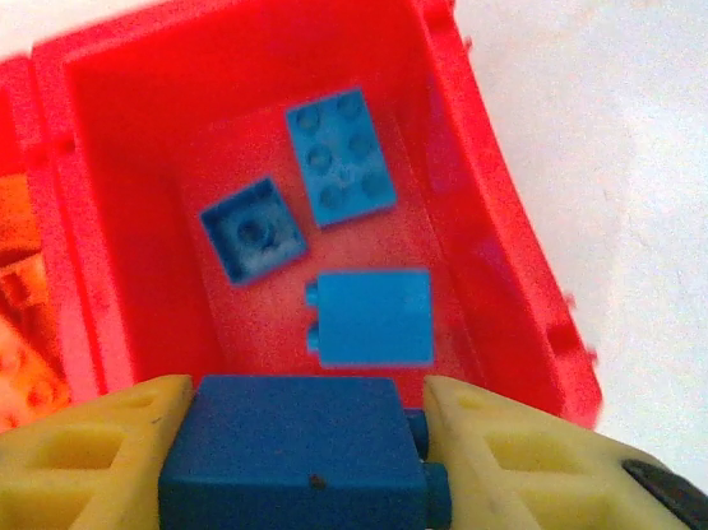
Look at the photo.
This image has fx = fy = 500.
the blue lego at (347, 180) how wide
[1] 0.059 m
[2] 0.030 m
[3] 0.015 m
2
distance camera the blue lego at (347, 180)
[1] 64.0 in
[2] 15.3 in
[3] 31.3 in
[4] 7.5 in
4
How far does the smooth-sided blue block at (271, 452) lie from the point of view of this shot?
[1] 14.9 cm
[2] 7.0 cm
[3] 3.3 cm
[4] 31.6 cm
2
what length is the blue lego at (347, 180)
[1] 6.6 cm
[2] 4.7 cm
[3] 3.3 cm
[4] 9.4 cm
2
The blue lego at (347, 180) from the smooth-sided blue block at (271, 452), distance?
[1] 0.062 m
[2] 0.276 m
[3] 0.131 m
3
